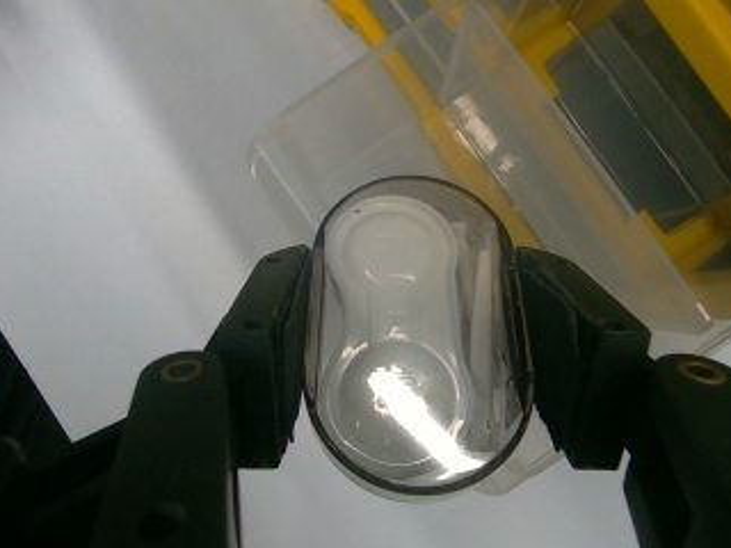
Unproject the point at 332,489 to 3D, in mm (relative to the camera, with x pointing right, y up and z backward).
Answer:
(-21, -137, -316)

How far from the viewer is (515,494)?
318mm

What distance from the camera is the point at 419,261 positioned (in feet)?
0.268

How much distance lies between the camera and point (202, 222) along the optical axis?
12.83 inches

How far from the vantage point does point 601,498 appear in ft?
1.047

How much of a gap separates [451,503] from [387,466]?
276 millimetres

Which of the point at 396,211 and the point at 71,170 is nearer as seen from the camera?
the point at 396,211

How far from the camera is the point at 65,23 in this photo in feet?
1.089

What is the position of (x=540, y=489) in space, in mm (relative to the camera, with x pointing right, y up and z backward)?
(113, -140, -319)

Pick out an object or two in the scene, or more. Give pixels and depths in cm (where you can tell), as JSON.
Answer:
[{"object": "clear oval plastic case", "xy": [407, 284]}, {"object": "open drawer", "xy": [576, 206], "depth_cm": 22.3}]

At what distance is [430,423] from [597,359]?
0.083 feet

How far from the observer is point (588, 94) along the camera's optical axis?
215 mm

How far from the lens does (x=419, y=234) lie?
83 mm

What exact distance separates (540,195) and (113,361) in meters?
0.274

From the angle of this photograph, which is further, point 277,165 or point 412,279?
point 277,165

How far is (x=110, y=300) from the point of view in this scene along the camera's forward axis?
32.0 centimetres

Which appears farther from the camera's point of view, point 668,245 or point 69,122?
point 69,122

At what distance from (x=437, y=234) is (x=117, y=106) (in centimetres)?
32.0
